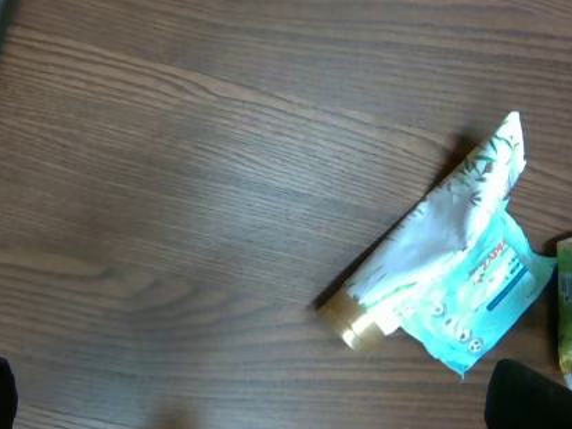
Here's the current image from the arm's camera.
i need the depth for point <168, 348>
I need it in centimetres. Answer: Maybe 34.5 cm.
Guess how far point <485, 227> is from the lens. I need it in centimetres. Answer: About 33.7 cm from the camera.
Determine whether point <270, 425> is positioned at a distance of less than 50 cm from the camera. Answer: yes
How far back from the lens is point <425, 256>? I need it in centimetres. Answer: Depth: 33.7 cm.
